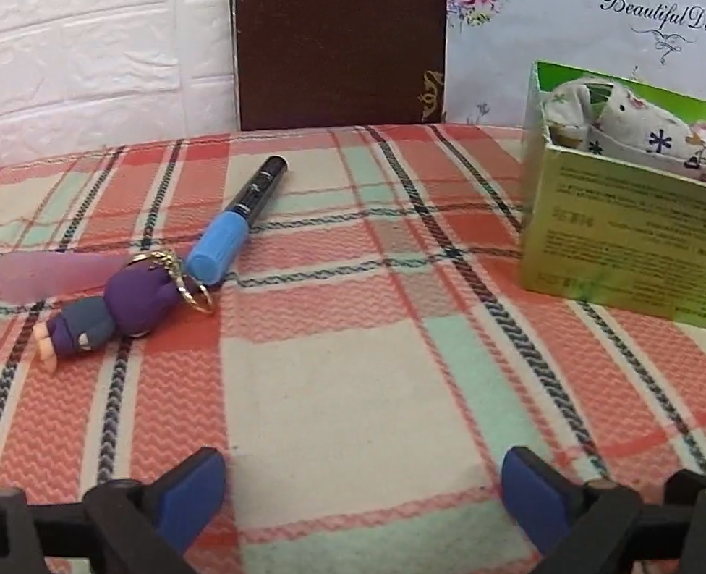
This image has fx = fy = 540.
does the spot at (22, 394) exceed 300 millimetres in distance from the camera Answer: No.
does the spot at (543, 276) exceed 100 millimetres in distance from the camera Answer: Yes.
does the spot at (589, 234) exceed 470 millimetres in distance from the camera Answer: No.
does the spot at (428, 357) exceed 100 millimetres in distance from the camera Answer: Yes.
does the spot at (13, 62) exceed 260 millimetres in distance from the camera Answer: Yes.
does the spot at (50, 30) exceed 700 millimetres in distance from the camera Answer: No.
